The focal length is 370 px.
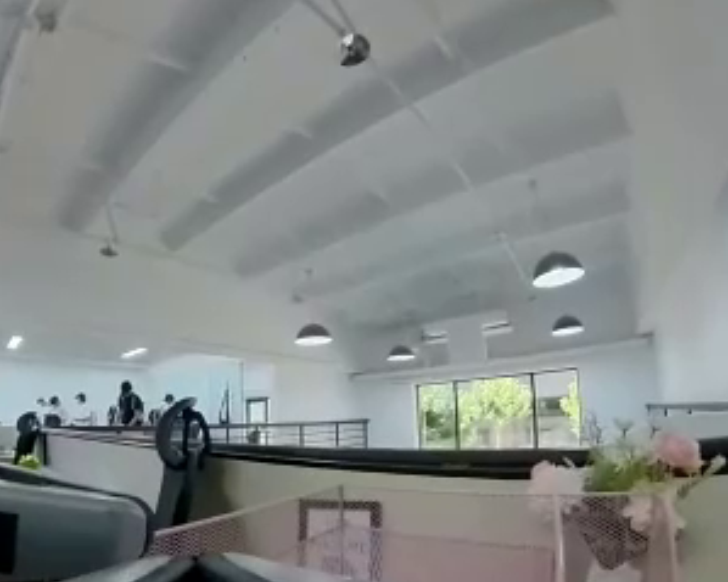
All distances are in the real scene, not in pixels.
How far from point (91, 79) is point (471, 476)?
341.1 cm

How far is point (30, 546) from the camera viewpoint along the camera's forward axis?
2.10 inches

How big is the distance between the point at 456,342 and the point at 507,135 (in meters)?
3.612

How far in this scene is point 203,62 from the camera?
8.370 ft

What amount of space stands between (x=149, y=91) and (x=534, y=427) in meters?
6.828

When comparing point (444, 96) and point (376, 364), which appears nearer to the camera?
point (444, 96)

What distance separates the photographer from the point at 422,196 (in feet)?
15.673

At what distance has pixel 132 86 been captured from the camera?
2.517m

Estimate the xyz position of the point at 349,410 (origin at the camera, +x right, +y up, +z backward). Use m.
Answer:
(-0.172, -1.988, -6.182)

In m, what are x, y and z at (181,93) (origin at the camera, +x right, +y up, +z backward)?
(-1.327, 1.694, -2.685)

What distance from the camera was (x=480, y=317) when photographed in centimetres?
659.8

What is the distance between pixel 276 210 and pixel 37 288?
3.250 meters

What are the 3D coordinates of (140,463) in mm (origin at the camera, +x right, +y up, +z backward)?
(-784, -632, -1065)

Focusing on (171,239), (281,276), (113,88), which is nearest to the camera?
(113,88)

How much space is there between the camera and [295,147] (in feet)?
12.685

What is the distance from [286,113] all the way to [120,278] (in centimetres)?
303.8

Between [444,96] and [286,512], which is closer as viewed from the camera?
[286,512]

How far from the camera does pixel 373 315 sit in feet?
22.135

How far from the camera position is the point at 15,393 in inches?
126.12

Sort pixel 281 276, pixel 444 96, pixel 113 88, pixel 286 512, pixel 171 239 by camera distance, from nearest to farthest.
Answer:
pixel 286 512, pixel 113 88, pixel 444 96, pixel 171 239, pixel 281 276

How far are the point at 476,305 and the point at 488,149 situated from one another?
3.064 metres

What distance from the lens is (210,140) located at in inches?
135.14

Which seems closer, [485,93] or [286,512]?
[286,512]
